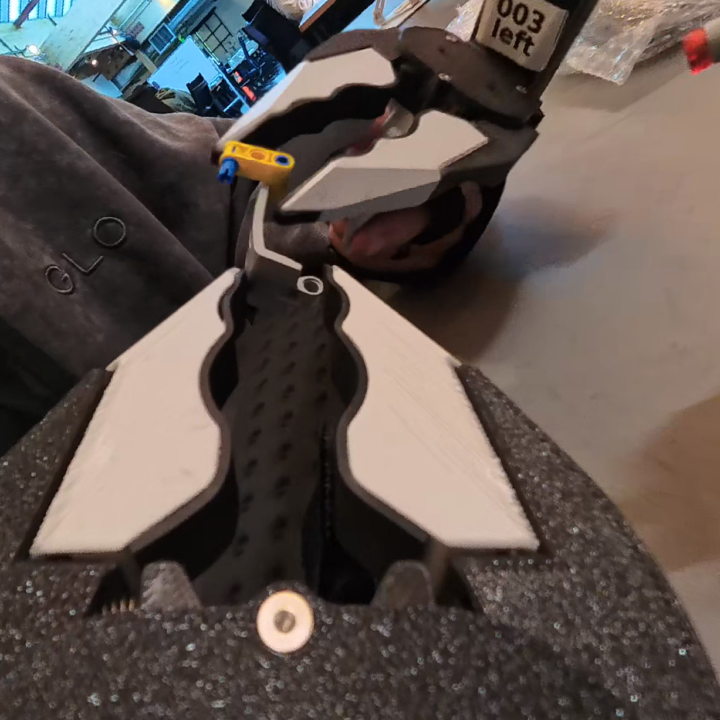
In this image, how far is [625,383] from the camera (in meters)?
0.189

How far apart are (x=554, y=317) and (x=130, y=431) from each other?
19.9 centimetres

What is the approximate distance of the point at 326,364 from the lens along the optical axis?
0.271 metres

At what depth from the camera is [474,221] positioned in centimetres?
26.1

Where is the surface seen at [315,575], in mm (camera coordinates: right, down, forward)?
(-18, 80, 185)

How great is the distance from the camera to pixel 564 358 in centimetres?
21.0

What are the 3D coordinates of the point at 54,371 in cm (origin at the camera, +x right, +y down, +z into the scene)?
(-17.3, 0.6, 24.5)

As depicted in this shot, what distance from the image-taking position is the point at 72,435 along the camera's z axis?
0.074 m

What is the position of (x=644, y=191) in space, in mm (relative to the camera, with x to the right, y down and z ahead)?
(135, -83, 245)

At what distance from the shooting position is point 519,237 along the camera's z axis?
277 millimetres

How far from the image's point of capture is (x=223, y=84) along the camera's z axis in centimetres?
459.5

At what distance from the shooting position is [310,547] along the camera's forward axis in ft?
0.640

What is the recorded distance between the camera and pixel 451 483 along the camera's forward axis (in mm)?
76
